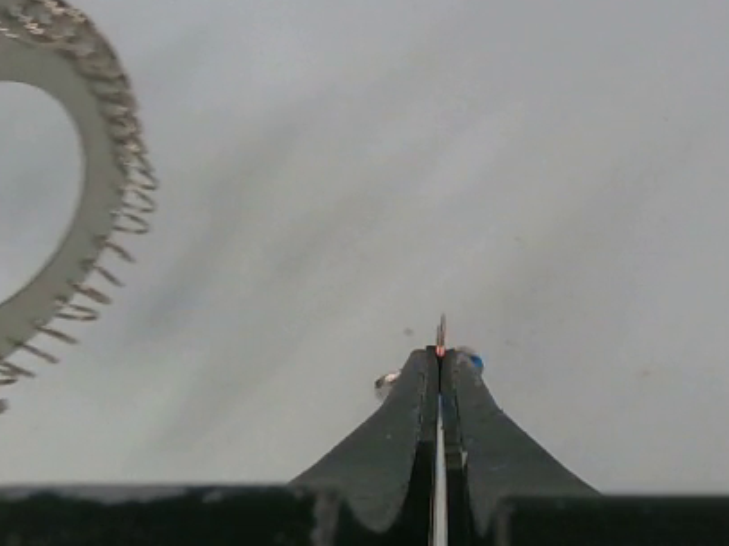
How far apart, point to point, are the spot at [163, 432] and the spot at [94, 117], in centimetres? Roughly 20.5 cm.
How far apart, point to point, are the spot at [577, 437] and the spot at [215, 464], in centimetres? Roughly 19.7 cm.
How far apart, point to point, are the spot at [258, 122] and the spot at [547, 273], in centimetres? Roughly 22.2 cm.
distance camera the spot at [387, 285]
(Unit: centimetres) The spot at [387, 285] sits about 42.1 cm away.
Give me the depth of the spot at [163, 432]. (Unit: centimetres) 40.4 cm.
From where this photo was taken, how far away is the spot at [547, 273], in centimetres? Its depth is about 40.9 cm.
